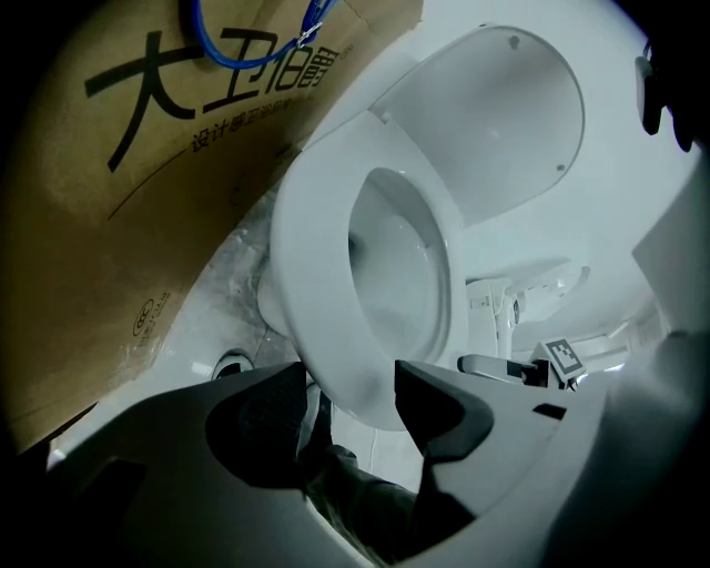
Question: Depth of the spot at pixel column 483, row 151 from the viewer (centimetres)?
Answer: I'd say 24.0 centimetres.

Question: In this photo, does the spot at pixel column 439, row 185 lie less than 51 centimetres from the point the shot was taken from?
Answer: yes

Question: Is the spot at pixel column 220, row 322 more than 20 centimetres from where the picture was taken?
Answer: yes

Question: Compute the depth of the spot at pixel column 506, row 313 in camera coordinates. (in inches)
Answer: Its depth is about 26.2 inches.

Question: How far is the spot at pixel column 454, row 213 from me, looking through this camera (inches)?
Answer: 14.0 inches from the camera.

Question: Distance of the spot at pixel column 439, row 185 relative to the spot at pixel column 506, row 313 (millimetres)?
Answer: Approximately 766 millimetres.

